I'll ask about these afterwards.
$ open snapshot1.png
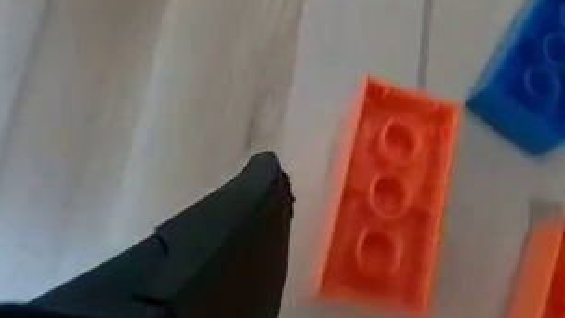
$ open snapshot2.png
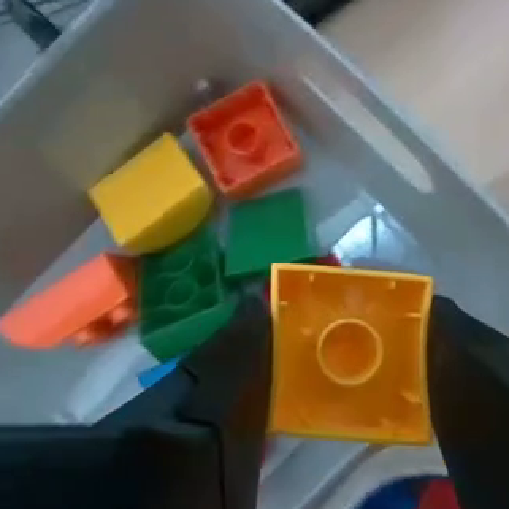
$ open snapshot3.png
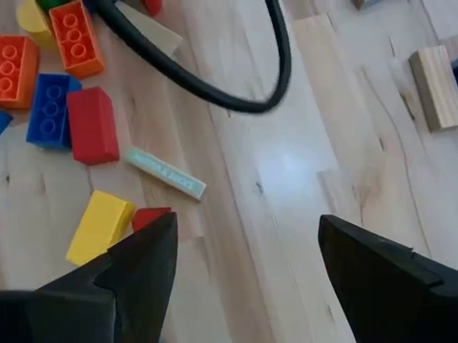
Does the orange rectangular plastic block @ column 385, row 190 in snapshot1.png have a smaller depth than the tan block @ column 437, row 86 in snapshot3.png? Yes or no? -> yes
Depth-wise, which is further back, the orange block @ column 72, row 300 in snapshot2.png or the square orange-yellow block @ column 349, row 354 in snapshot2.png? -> the orange block
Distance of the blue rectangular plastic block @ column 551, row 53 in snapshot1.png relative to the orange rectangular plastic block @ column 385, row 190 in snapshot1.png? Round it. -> 8 centimetres
